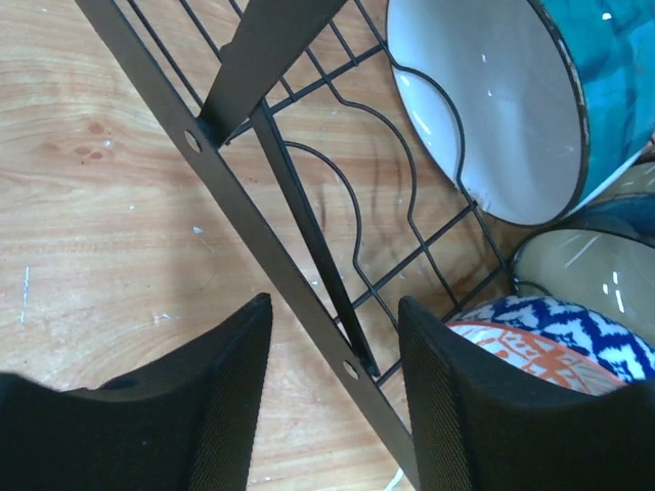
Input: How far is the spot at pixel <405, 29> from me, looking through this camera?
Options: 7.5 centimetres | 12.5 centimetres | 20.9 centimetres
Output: 20.9 centimetres
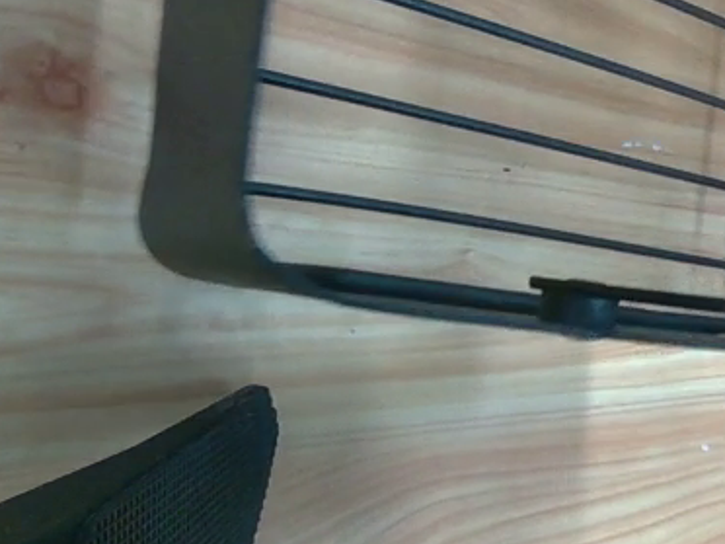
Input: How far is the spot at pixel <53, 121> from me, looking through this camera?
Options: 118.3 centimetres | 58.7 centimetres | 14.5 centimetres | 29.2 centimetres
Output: 14.5 centimetres
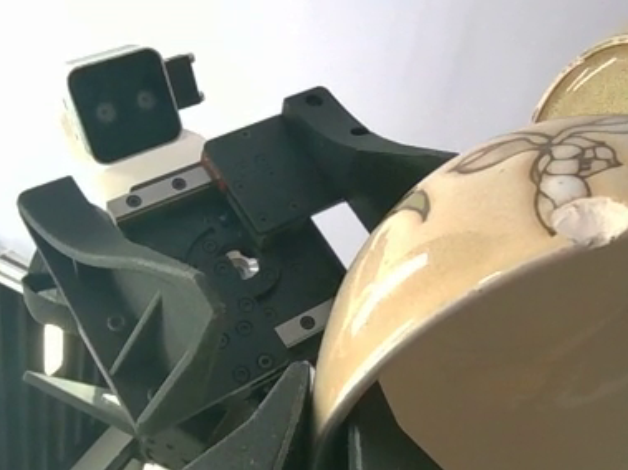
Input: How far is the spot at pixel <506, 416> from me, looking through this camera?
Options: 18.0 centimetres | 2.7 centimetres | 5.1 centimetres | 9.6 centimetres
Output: 18.0 centimetres
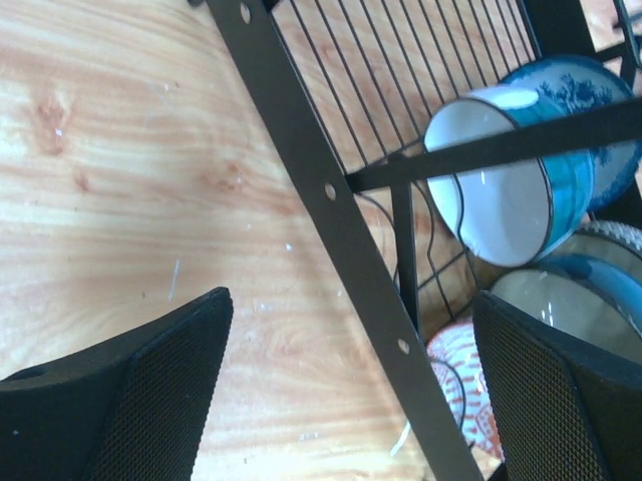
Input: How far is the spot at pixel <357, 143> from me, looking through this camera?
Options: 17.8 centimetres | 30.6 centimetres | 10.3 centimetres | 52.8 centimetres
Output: 30.6 centimetres
